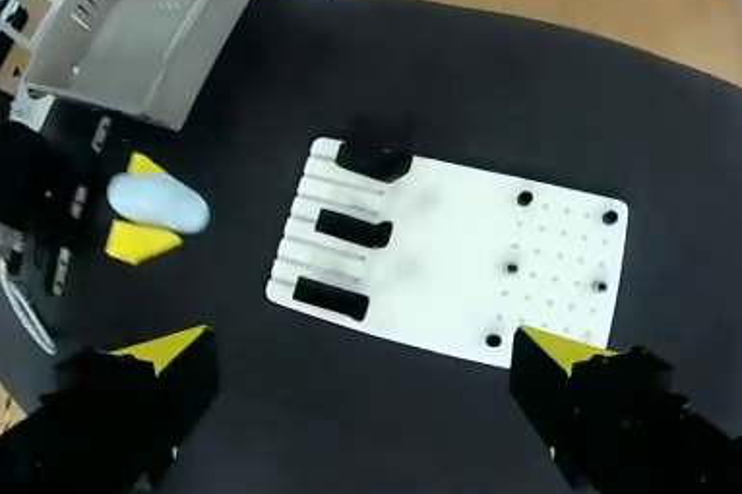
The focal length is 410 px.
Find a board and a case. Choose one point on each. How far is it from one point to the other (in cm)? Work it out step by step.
Board: at (462, 245), depth ≈ 33.3 cm
Case: at (159, 206), depth ≈ 19.4 cm
Difference in the image plane ≈ 18.8 cm
Depth difference = 33.3 − 19.4 = 13.9 cm
Total distance = √(difference in the image plane² + depth difference²) = √(18.8² + 13.9²) = 23.4 cm
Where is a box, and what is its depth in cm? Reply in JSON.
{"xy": [138, 30], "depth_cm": 51.2}
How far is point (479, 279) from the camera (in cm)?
32.2
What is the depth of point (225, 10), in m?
0.436
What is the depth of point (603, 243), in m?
0.311
